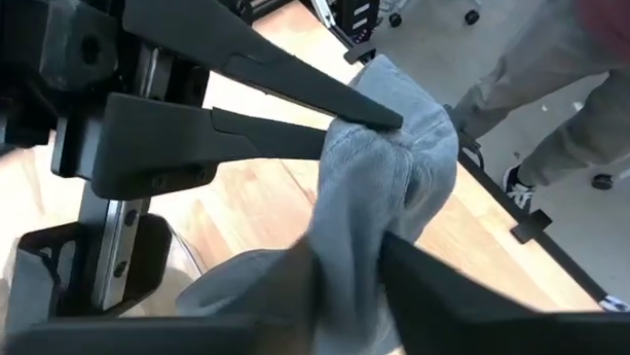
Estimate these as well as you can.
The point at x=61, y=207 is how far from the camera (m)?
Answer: 0.541 m.
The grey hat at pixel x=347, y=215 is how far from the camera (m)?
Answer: 0.093 m.
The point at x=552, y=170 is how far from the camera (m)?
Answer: 1.038 m.
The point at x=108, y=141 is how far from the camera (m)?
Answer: 0.090 m.
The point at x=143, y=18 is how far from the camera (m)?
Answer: 0.089 m.
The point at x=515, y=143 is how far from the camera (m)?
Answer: 1.453 m.
